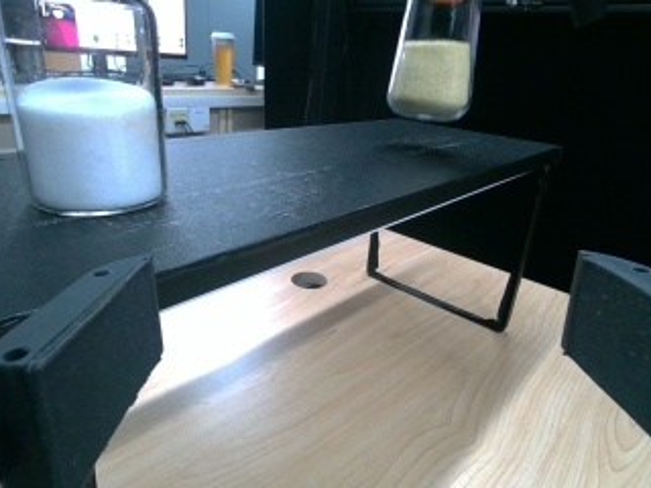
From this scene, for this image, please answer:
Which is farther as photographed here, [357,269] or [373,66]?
[373,66]

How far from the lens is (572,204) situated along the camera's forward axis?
1.261m

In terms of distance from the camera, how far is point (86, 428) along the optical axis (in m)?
0.065

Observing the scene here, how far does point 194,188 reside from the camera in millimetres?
233

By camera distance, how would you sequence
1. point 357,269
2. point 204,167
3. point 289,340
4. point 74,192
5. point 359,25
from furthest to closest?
point 359,25
point 357,269
point 289,340
point 204,167
point 74,192

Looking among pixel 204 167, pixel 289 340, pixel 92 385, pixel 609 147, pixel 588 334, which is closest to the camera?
pixel 92 385

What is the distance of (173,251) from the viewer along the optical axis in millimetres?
159

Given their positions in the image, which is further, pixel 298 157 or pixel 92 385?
pixel 298 157

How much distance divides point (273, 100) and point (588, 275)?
5.226ft

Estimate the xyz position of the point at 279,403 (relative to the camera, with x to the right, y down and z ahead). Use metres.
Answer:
(-0.047, 0.162, 0.447)

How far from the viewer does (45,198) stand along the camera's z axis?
0.174 meters

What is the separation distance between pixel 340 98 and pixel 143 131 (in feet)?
5.278

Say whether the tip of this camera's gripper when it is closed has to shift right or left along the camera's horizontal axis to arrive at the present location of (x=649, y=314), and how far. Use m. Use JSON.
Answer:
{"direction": "right", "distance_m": 0.052}

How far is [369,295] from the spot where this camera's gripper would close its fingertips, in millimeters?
572

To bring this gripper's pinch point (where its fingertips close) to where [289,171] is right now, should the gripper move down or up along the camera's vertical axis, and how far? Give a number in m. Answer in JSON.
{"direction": "up", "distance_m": 0.054}

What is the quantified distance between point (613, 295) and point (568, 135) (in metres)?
1.326

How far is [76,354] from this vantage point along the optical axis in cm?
6.2

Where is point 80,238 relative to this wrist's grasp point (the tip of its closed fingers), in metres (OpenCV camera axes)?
(-0.098, -0.010, 0.048)

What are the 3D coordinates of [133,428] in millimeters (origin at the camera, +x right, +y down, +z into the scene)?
(-177, 170, 401)

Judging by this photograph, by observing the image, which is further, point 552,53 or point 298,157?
point 552,53

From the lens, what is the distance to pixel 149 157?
18.7cm

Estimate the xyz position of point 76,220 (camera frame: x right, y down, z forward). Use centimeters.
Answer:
(-10.1, -1.0, 17.7)

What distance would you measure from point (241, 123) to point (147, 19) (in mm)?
1736

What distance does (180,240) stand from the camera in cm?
16.8

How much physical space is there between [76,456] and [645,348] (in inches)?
3.88

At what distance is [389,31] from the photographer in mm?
1539

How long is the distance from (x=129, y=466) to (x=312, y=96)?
149.5 cm
